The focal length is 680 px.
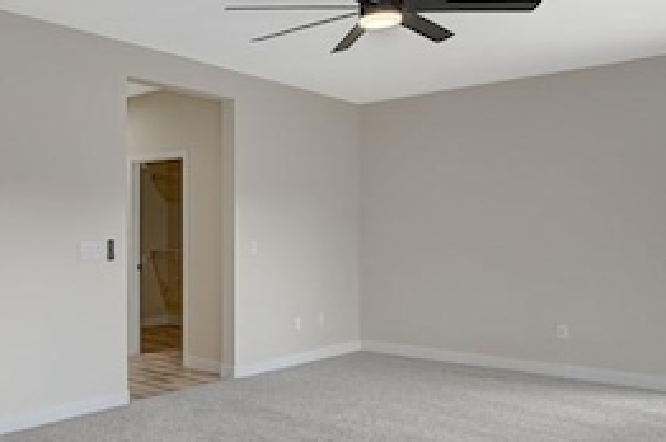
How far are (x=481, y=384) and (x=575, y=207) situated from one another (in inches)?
71.4

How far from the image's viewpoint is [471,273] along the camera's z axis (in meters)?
7.19

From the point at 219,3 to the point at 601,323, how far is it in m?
4.38

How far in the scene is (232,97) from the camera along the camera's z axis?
594cm

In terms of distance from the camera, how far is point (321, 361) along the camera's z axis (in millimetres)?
6898

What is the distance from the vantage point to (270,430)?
4.43 metres

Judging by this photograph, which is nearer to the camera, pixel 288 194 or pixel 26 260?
pixel 26 260

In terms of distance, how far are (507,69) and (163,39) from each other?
3166mm

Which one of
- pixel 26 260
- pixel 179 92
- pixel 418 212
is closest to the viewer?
pixel 26 260

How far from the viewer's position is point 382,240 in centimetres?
768

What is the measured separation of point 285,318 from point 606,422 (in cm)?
268

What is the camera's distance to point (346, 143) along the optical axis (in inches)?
301

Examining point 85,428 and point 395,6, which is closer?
point 395,6

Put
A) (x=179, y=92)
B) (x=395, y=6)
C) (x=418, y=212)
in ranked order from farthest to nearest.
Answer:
(x=418, y=212) → (x=179, y=92) → (x=395, y=6)

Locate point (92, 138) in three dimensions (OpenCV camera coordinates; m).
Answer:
(-1.74, -0.60, 4.65)

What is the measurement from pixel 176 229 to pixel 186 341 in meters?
3.16

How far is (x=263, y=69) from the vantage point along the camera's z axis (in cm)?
602

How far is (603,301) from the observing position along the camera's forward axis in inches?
260

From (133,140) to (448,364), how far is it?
12.8 feet

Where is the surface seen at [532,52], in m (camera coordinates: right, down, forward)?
(1.47, -1.34, 6.00)

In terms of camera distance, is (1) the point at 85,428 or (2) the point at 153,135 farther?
(2) the point at 153,135

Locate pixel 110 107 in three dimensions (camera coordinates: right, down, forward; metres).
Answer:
(-1.65, -0.84, 4.78)

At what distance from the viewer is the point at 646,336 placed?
6438 millimetres
